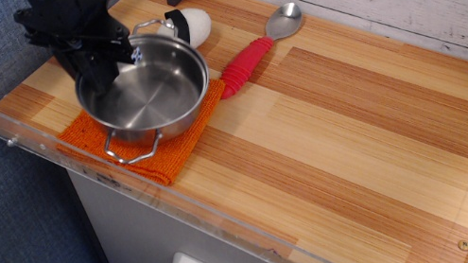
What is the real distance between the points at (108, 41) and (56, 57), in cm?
4.6
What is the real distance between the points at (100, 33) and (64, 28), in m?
0.027
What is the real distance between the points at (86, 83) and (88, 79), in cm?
0.4
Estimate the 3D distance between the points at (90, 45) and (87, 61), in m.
0.012
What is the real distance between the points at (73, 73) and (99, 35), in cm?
6.1
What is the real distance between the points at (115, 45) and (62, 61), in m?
0.050
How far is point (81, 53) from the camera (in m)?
0.421
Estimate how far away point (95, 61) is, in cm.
42.6
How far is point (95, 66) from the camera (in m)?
0.429
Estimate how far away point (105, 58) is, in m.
0.437
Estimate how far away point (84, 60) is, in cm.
42.6
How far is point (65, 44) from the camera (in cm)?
43.3
